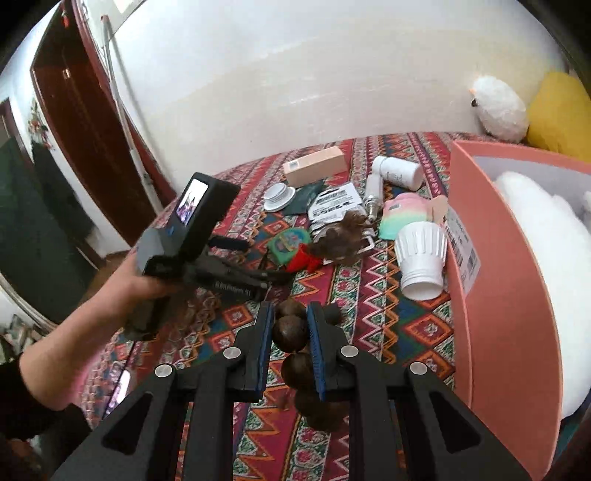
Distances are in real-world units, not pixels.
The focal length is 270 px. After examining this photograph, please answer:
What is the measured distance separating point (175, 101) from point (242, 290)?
86.3 cm

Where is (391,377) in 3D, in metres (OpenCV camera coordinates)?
(0.028, 0.036, 0.061)

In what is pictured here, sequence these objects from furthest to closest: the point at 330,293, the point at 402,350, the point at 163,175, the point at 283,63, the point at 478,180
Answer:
1. the point at 163,175
2. the point at 283,63
3. the point at 330,293
4. the point at 402,350
5. the point at 478,180

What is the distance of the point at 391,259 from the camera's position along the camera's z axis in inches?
10.38

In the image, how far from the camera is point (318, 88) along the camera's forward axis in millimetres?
550

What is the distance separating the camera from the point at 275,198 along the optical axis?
1.381ft

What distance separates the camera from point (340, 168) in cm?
44.6

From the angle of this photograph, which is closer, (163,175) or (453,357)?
(453,357)

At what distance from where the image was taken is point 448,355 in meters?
0.168

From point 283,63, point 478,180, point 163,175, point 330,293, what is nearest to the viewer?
point 478,180

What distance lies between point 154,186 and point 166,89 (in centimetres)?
44.6

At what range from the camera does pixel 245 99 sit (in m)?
0.639

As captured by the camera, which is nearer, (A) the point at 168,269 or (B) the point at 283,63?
(A) the point at 168,269

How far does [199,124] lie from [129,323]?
31.21 inches

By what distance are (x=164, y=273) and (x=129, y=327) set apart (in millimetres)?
86

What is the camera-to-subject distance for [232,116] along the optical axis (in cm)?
69.3

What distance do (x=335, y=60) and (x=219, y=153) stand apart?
539mm

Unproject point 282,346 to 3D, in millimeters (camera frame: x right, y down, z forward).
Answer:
(-6, 36, 95)

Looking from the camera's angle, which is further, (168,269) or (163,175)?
(163,175)

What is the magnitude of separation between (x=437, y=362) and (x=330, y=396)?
165mm

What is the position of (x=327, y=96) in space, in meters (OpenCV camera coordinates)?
(0.089, -0.451, 0.559)

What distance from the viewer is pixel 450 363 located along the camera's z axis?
0.533 feet

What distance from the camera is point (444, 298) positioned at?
0.674 ft
